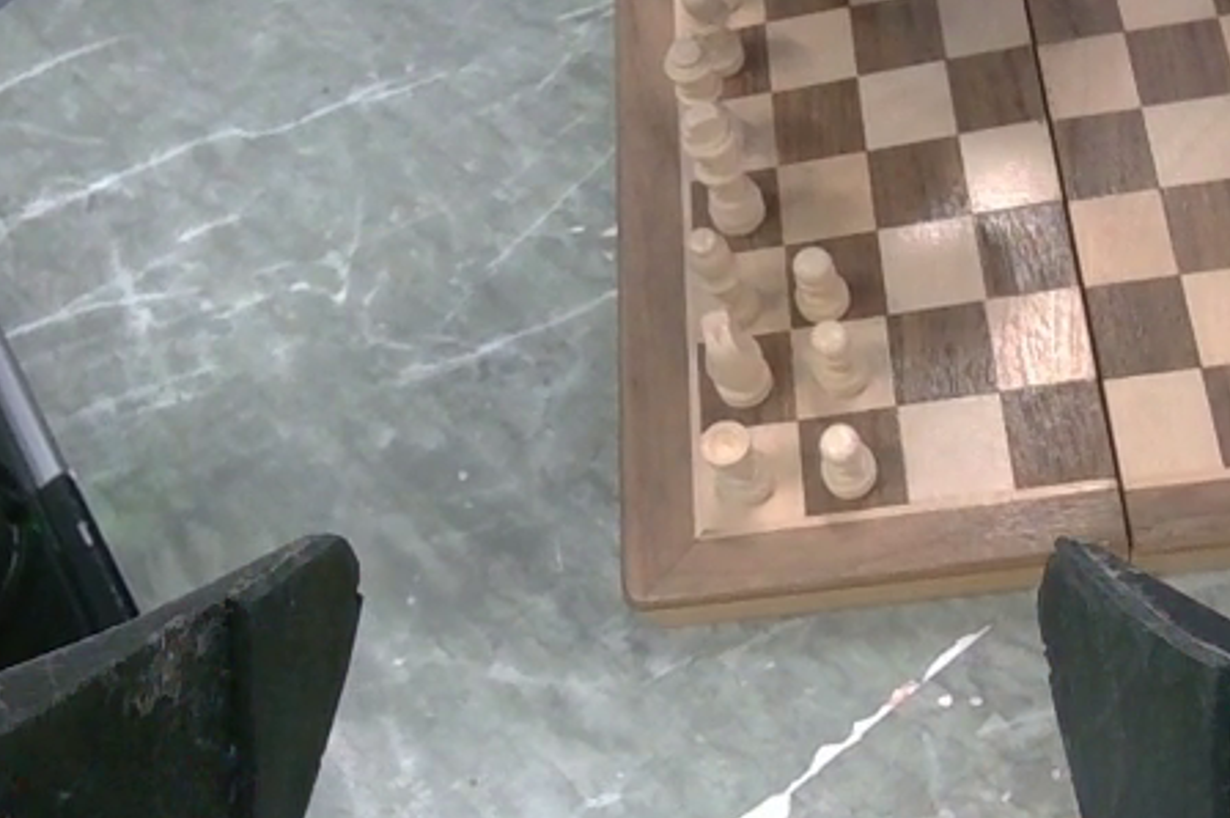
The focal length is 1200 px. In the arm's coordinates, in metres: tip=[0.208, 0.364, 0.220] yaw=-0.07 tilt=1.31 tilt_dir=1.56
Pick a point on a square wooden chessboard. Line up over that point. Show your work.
Square wooden chessboard: at (998, 97)
Going straight down, the gripper lands at: (868, 794)
Error right in the picture ≈ 0.054 m
Error up in the picture ≈ 0.213 m
Picture right, in the arm's axes = (cos(yaw), sin(yaw)) = (cos(-0.07), sin(-0.07)) = (0.998, -0.070)
Picture up, in the arm's axes = (-sin(yaw), cos(yaw)) = (0.070, 0.998)
Move = error right × picture right + error up × picture up = 0.054 × (0.998, -0.070) + 0.213 × (0.070, 0.998) = (0.069, 0.209) m
New position = tip + move = (0.208, 0.364) + (0.069, 0.209) = (0.277, 0.573) m
Length of the move = √(0.069² + 0.209²) = 0.220 m
Lined up already (within 0.02 m)? 0.220 ≥ 0.02, so no
